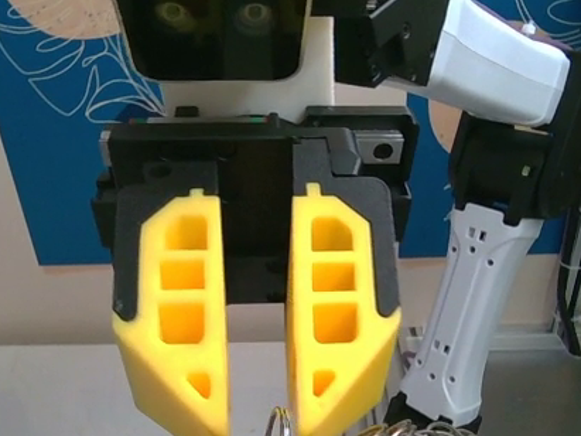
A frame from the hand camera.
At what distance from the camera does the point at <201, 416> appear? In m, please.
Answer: 0.113
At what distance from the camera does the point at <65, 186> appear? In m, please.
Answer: 0.783
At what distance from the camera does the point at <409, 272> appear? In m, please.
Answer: 0.817
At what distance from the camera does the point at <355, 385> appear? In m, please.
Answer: 0.122
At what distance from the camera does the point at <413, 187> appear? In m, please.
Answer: 0.758
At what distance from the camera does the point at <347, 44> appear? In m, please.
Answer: 0.255
